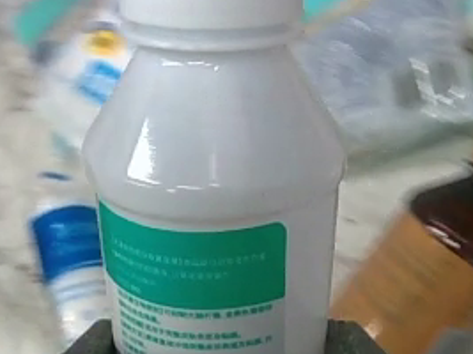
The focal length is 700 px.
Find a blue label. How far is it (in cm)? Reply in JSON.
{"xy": [68, 241], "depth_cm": 33.0}
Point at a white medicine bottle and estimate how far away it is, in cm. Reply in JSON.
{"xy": [213, 154], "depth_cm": 10.2}
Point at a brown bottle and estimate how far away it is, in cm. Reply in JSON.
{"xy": [450, 252], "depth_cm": 21.3}
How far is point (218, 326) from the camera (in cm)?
11.3
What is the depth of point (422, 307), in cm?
21.7
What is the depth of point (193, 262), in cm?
10.8
